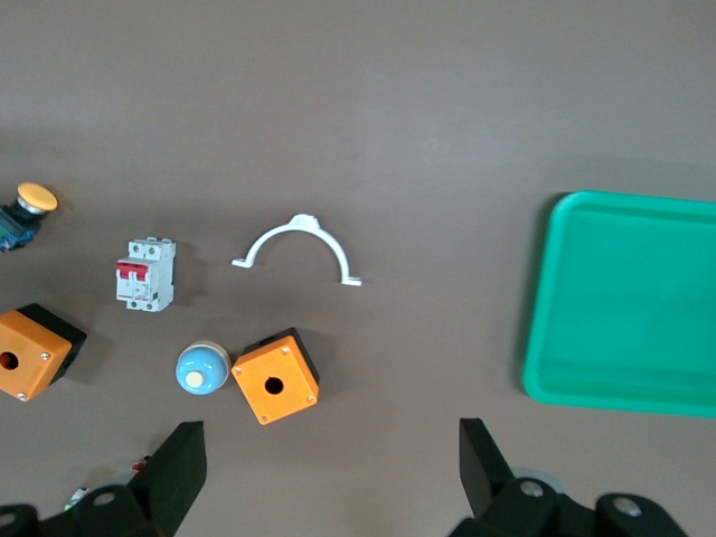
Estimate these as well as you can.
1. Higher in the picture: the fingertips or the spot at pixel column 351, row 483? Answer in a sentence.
The fingertips are higher in the picture.
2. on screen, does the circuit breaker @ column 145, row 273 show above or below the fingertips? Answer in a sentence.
In the picture, the circuit breaker @ column 145, row 273 is above the fingertips.
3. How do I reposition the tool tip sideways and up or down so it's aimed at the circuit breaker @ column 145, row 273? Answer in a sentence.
Move 21.5 cm to the left and 2.2 cm up to align with the circuit breaker @ column 145, row 273.
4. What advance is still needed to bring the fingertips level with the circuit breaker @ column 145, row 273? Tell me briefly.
30.1 cm in the pointing direction.
